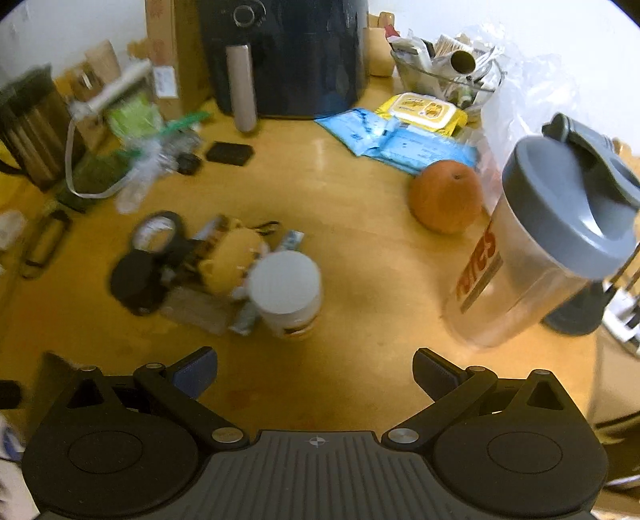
I need the actual distance from the dark air fryer at (288,52) to the orange at (444,196), not the on-screen one. (in centimeters)
=> about 28.8 cm
The white jar at (286,290) or the dark air fryer at (288,52): which one is nearer the camera?
=> the white jar
Checking: how far is point (302,111) from my camera right now? (in centimeters)
=> about 41.5 cm
nearer the camera? point (487,337) or the shaker bottle at (536,248)
=> the shaker bottle at (536,248)
distance camera the orange at (444,196)
(in centimeters)
=> about 26.5 cm
